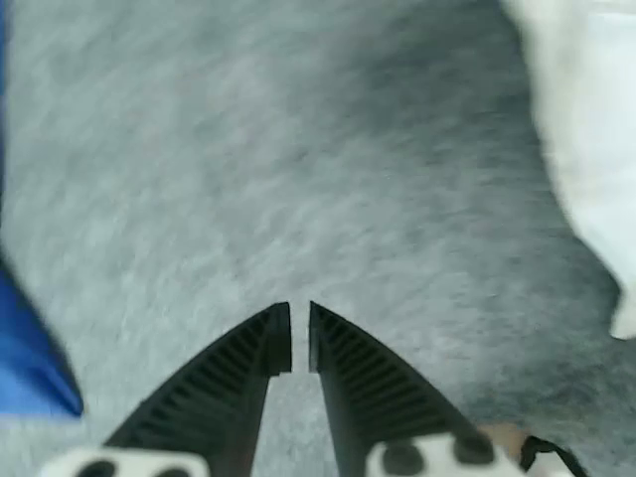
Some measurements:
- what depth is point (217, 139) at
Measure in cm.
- It's roughly 19.4 cm from the lens.
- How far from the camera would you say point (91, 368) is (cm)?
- Close to 23.4 cm.
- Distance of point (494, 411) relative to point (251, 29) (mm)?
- Roughly 200 mm in a straight line.
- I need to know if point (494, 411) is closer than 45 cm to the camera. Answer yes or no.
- Yes.
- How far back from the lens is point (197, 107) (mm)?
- The camera is 191 mm from point (197, 107).
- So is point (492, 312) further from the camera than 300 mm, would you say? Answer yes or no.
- No.
